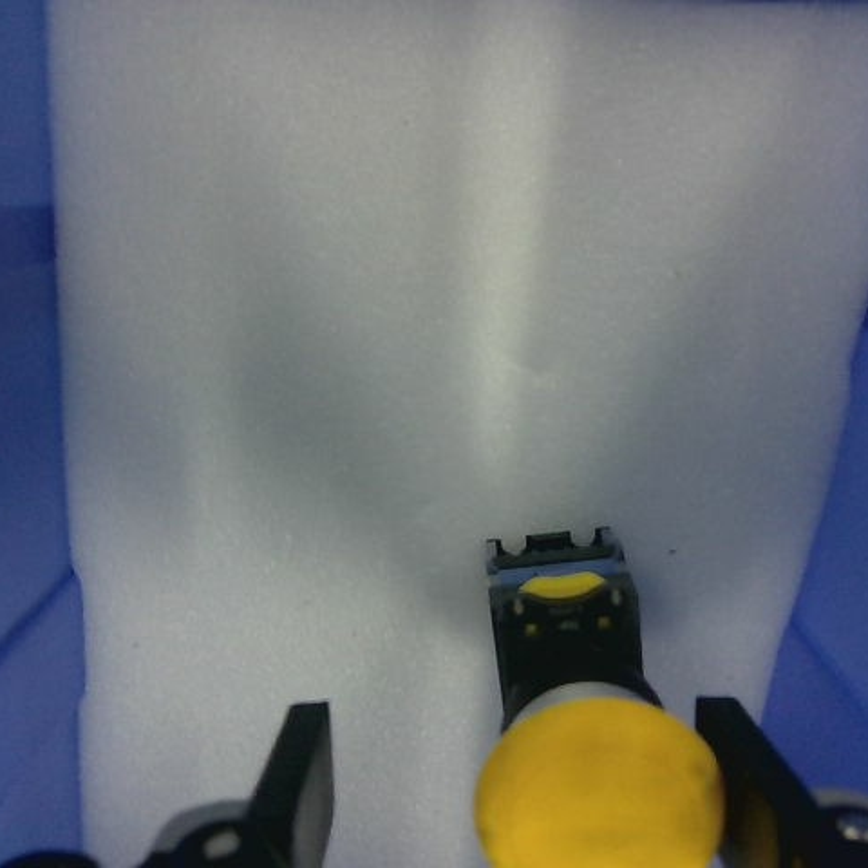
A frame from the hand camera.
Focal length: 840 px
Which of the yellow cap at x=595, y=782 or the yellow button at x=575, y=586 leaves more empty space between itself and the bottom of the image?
the yellow button

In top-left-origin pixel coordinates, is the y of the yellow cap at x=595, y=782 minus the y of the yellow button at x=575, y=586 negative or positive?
positive

